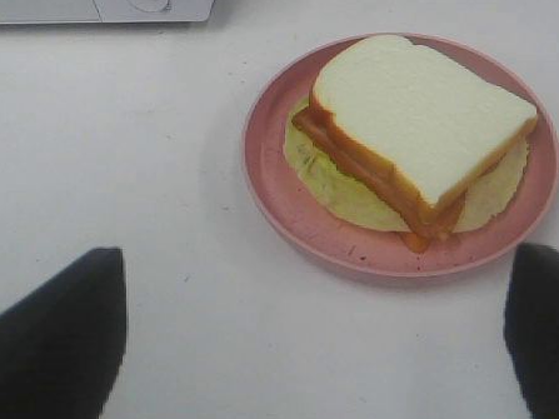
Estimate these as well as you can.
Input: Along the line the hand is pointing, how far ahead of the fingertips does the sandwich at 417,120 lie? Give it in meters.
Output: roughly 0.272 m
Input: Does the ray from the fingers go within 0.045 m of the sandwich at 417,120?
Output: no
